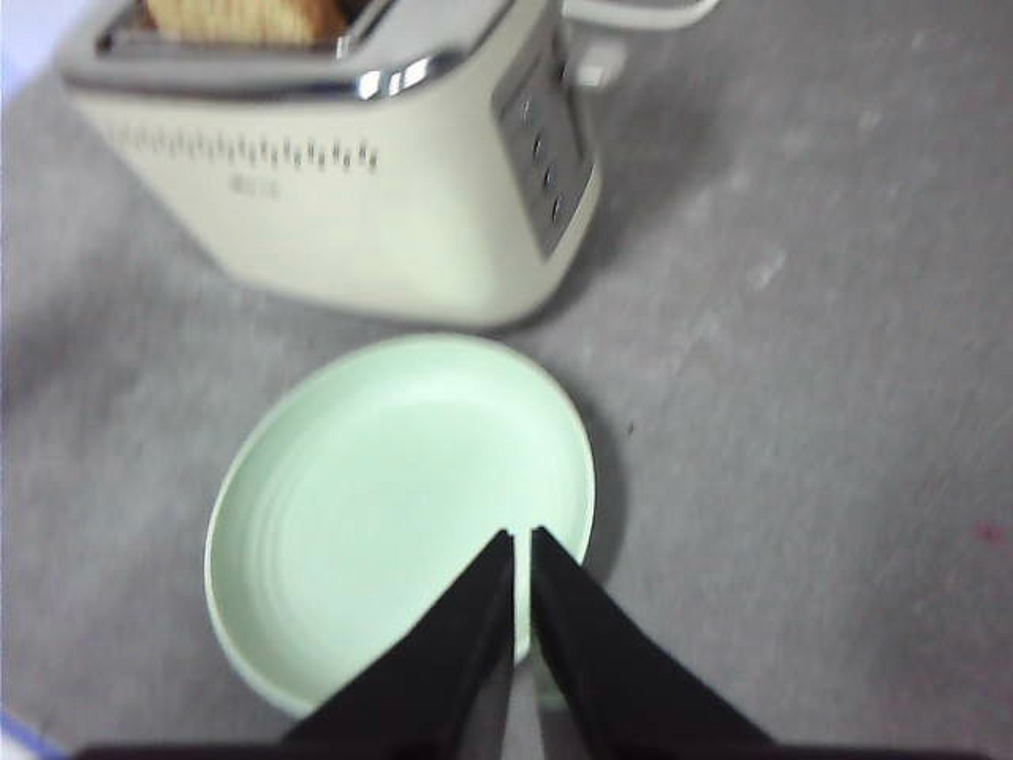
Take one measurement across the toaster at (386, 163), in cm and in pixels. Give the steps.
Actual size: about 25.8 cm
Opposite edges: (128, 163), (595, 163)
Apparent size = 595 - 128 = 467 px
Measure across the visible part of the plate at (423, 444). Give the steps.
Actual size: about 19.7 cm
Opposite edges: (205, 565), (590, 463)
Apparent size = sqrt((590 - 205)^2 + (565 - 463)^2) = 398 px
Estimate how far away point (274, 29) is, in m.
0.329
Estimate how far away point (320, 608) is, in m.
0.353
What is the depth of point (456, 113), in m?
0.291
